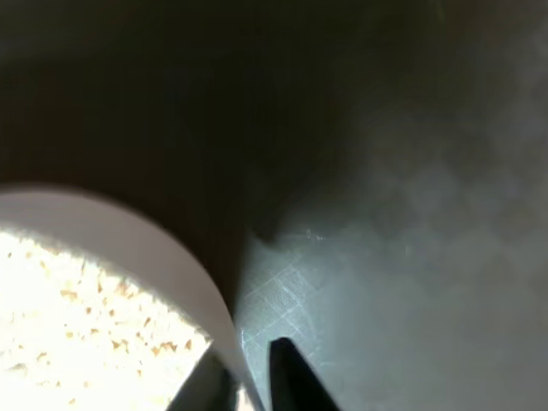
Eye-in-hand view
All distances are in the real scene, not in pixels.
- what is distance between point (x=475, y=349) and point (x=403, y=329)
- approximately 0.026 m
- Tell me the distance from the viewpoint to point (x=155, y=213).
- approximately 0.110 m
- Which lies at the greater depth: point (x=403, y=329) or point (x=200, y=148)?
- point (x=403, y=329)
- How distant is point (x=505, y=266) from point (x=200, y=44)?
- approximately 0.105 m
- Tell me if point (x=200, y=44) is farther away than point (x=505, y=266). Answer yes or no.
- no
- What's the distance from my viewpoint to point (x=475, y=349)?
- approximately 0.134 m
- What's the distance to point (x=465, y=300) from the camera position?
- approximately 0.127 m
